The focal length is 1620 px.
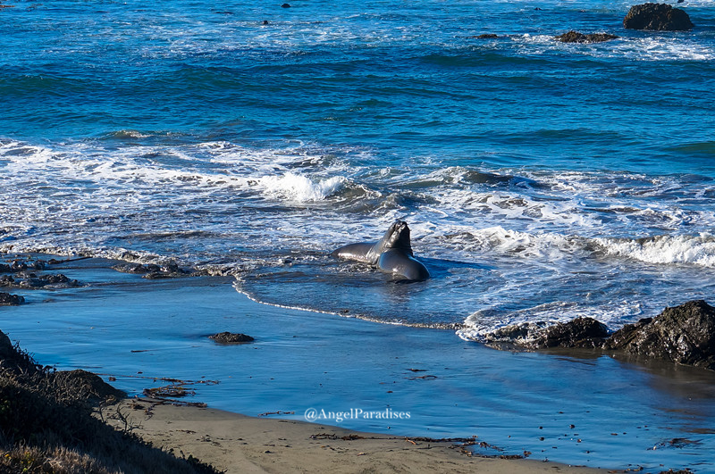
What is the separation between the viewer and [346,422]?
10687 mm

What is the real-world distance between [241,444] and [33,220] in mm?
17665

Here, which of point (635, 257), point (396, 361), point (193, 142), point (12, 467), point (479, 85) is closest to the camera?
point (12, 467)

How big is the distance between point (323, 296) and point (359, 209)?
10038 millimetres

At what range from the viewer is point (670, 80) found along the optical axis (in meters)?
52.6

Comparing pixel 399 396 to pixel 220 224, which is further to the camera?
pixel 220 224

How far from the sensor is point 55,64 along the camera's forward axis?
58469 millimetres

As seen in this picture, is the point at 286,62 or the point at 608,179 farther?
the point at 286,62

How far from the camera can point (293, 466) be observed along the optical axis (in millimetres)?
8977

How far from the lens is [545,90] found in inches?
2037

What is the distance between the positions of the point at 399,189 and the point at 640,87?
21216mm

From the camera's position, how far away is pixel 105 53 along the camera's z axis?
63.0 meters

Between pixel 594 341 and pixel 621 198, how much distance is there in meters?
14.2

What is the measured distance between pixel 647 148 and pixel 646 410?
25938 mm

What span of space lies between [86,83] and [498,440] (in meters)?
45.5

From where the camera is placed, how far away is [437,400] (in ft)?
38.7

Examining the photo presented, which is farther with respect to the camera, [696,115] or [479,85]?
[479,85]

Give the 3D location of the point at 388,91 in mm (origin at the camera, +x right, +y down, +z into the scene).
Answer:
(984, -4648, 51750)

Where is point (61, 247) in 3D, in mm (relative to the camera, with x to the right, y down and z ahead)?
(-4313, 156, 23609)

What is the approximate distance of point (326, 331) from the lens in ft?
53.4

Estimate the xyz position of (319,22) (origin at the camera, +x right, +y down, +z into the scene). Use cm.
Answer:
(-185, -1045, 7900)

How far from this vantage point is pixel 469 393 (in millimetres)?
12250

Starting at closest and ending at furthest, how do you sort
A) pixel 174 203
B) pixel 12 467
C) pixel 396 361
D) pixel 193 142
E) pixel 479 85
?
pixel 12 467, pixel 396 361, pixel 174 203, pixel 193 142, pixel 479 85
